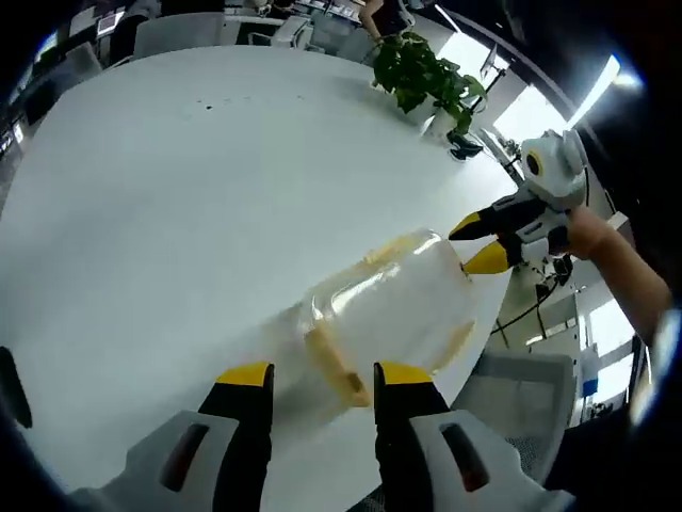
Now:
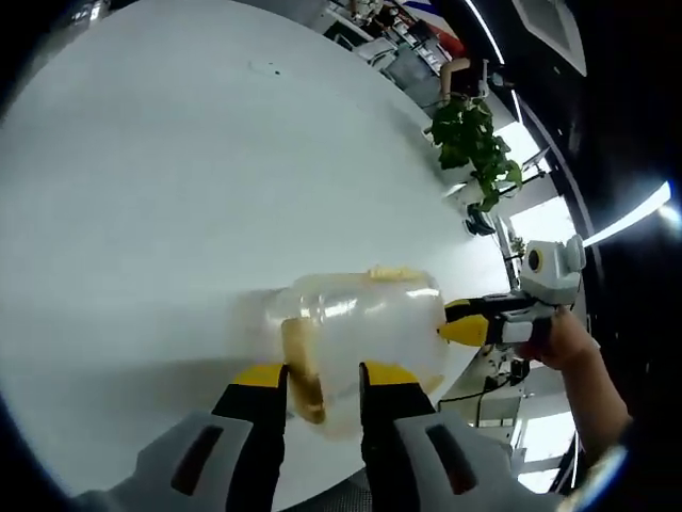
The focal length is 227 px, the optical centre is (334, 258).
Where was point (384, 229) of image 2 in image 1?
[373, 199]
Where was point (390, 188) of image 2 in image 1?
[363, 156]
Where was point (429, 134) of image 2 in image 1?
[379, 86]
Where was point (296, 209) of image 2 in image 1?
[286, 222]
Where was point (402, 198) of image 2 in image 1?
[378, 160]
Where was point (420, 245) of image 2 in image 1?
[414, 196]
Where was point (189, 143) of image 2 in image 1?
[167, 215]
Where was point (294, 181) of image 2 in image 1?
[273, 198]
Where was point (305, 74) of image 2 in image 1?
[236, 92]
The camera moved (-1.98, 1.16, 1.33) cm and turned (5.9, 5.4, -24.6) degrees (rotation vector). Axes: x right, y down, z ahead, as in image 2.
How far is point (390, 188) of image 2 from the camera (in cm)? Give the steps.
In image 1: (363, 156)
Lens distortion: too large to triangulate
Depth by eye ≈ 36.4 cm
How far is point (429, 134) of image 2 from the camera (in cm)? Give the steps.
In image 1: (379, 86)
Lens distortion: too large to triangulate
Depth by eye ≈ 72.9 cm
